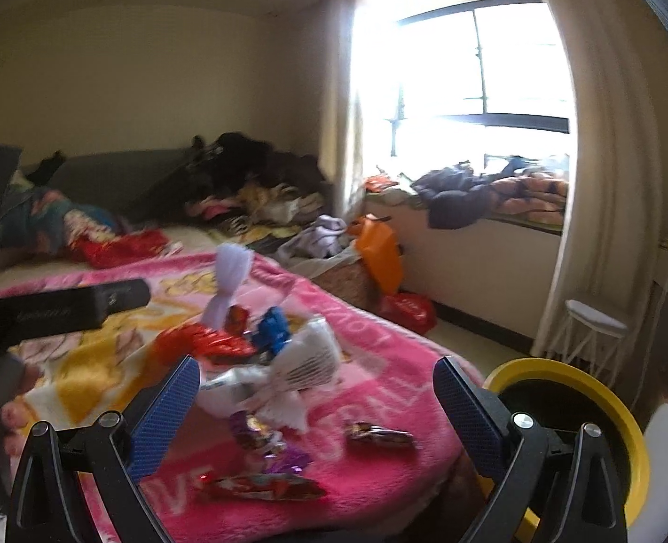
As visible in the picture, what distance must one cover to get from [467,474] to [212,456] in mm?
249

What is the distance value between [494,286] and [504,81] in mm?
1631

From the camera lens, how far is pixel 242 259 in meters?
0.371

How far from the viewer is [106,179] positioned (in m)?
1.557

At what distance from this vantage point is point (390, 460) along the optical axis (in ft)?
0.732

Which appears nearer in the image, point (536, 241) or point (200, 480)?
point (200, 480)

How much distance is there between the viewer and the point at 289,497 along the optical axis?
162 mm

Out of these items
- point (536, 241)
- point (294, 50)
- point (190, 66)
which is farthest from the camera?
point (294, 50)

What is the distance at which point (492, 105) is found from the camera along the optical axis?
1720 mm

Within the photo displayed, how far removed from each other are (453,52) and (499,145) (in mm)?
965

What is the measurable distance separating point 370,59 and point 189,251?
74.49 inches

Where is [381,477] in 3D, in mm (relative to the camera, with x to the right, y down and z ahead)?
(44, 178, 202)

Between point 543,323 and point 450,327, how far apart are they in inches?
25.40

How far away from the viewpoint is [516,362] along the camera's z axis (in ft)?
0.934

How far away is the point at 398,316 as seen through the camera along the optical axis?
1.535m

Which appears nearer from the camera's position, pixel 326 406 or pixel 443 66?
pixel 326 406

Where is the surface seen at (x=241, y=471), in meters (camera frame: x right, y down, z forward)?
(-0.075, 0.168, 0.191)

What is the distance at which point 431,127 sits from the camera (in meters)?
2.160

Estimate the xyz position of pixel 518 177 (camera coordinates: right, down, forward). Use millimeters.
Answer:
(941, -477, 1193)

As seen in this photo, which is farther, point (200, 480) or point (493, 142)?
point (493, 142)

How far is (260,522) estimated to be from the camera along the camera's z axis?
140mm

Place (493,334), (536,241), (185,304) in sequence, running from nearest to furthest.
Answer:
(185,304) < (536,241) < (493,334)

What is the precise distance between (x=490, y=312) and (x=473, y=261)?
29.8 centimetres
